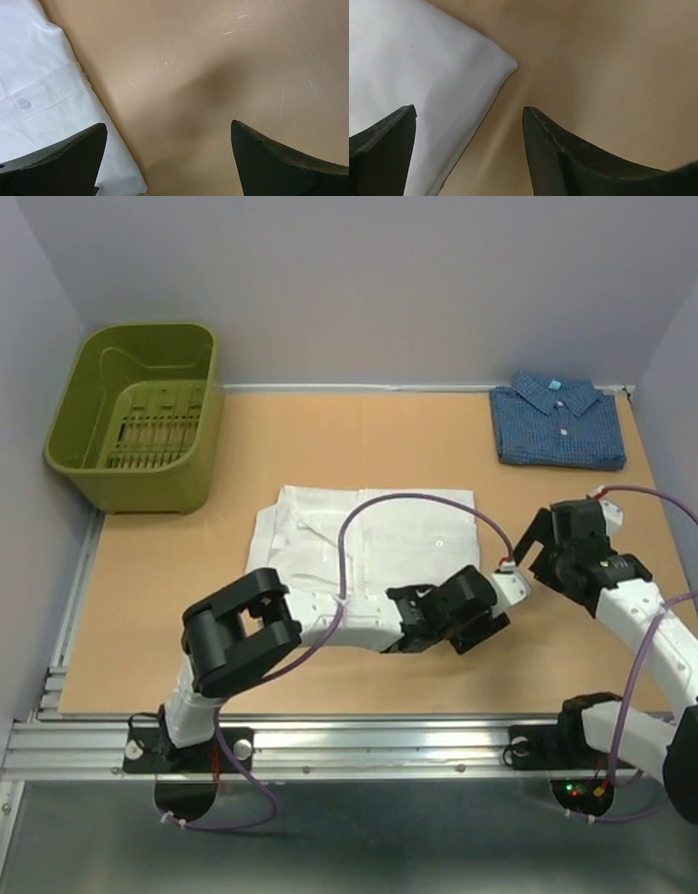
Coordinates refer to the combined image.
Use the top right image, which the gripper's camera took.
The distance from the gripper fingertips to the white shirt at (358, 61) is what?
A: 3.1 inches
B: 1.2 inches
C: 4.9 inches
D: 2.0 inches
A
